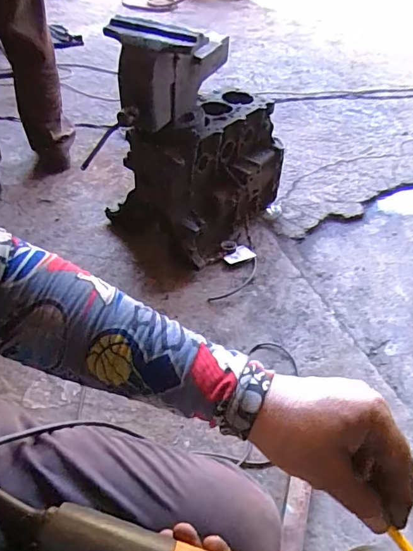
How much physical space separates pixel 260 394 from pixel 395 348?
0.915 m

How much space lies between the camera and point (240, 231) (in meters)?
1.328

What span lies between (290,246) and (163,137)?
50.8 cm

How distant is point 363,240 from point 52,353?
4.045 feet

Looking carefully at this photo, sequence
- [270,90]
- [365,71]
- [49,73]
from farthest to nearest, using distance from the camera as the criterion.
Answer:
1. [365,71]
2. [270,90]
3. [49,73]

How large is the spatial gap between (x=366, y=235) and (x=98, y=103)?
56.01 inches

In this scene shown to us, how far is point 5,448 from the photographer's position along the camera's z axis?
0.396 metres

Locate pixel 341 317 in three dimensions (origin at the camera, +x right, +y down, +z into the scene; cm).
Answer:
(34.7, 10.7, 113.6)

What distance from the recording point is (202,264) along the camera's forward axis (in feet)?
3.897

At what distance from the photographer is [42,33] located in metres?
1.315

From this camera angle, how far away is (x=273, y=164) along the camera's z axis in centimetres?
132.0

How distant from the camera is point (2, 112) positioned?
2.177m

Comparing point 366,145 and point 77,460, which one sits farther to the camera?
point 366,145

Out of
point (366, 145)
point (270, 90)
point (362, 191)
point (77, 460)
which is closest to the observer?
point (77, 460)

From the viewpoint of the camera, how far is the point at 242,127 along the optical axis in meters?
1.244

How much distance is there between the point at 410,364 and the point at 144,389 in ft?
3.034

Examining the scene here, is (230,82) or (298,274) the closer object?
(298,274)

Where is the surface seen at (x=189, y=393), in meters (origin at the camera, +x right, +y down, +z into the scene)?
(-0.011, 0.079, 0.300)

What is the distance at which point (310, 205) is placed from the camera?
147.9 cm

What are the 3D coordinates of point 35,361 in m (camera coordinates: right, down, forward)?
(-0.127, 0.064, 0.332)

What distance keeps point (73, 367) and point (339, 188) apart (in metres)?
1.415

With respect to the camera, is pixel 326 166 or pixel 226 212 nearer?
pixel 226 212

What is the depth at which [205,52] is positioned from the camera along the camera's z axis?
998 millimetres
